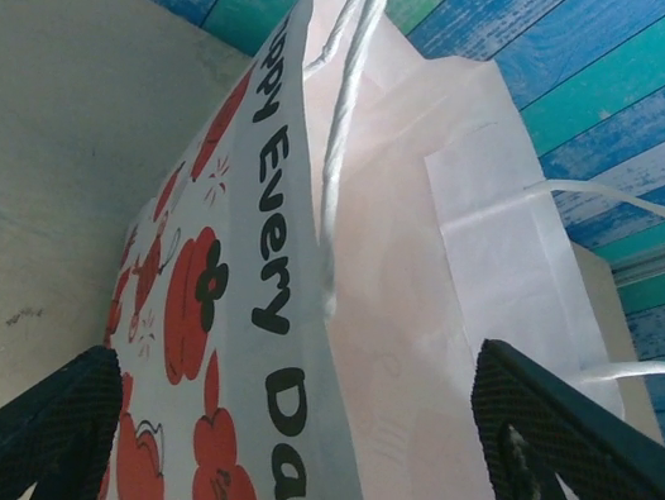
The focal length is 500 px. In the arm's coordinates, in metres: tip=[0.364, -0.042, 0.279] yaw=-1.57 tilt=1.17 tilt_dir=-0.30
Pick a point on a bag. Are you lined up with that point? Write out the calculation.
Bag: pixel (453, 257)
Where the gripper would land, going straight down: (32, 475)
Offset right in the image ≈ 0.120 m
Offset up in the image ≈ 0.079 m
Image right, in the arm's axes = (cos(yaw), sin(yaw)) = (cos(-1.57), sin(-1.57)) = (0.001, -1.000)
Image up, in the arm's axes = (-sin(yaw), cos(yaw)) = (1.000, 0.001)
Move = offset right · image right + offset up · image up = 0.120 · (0.001, -1.000) + 0.079 · (1.000, 0.001) = (0.079, -0.120) m
Goal = tip + move = (0.364, -0.042) + (0.079, -0.120) = (0.443, -0.162) m
Distance to move = √(0.079² + (-0.120)²) = 0.144 m
Lined up (within 0.02 m)? 0.144 ≥ 0.02, so no
